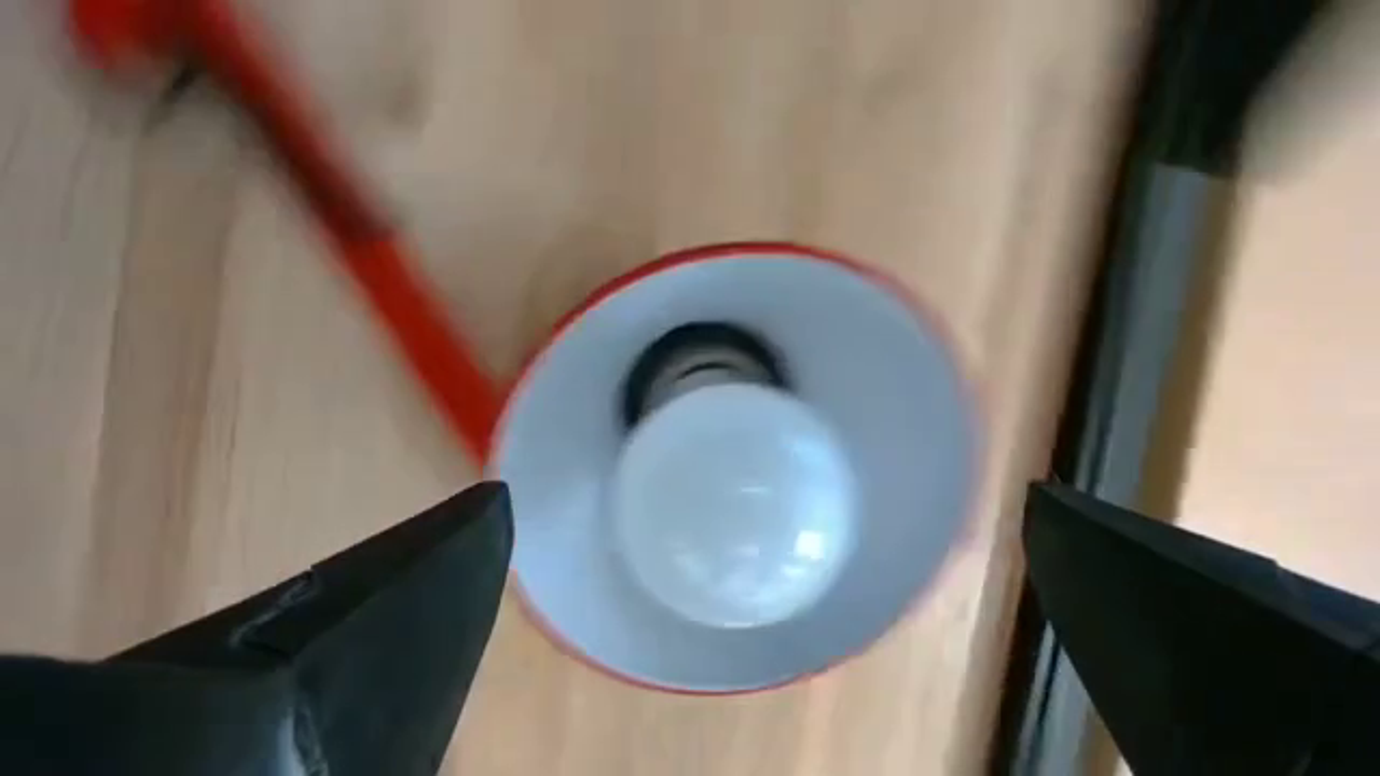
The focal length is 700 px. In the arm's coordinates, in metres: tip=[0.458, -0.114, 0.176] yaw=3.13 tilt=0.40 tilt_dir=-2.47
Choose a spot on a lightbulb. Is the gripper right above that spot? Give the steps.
Lightbulb: at (729, 503)
Spot straight below the gripper: (684, 451)
Gap right in the image ≈ 0.010 m
Gap up in the image ≈ -0.012 m
Image right, in the arm's axes = (cos(yaw), sin(yaw)) = (cos(3.13), sin(3.13)) = (-1.000, 0.012)
Image up, in the arm's axes = (-sin(yaw), cos(yaw)) = (-0.012, -1.000)
Move = gap right × image right + gap up × image up = 0.010 × (-1.000, 0.012) + (-0.012) × (-0.012, -1.000) = (-0.010, 0.012) m
Target = tip + move = (0.458, -0.114) + (-0.010, 0.012) = (0.448, -0.102) m
Length of the move = √((-0.010)² + 0.012²) = 0.016 m
Lined up (within 0.02 m)? 0.016 < 0.02, so yes
